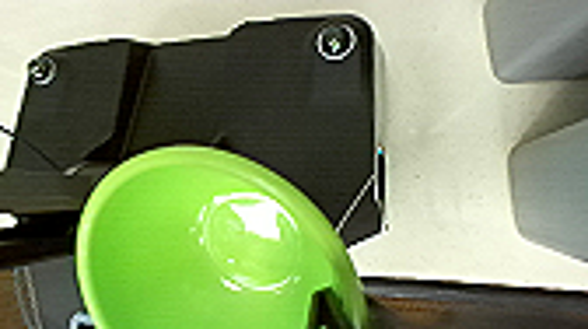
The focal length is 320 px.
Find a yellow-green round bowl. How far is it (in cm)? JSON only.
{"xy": [218, 253], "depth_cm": 16.1}
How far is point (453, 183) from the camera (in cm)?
68.2
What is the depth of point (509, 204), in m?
0.658
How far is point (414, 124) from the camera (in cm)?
69.8
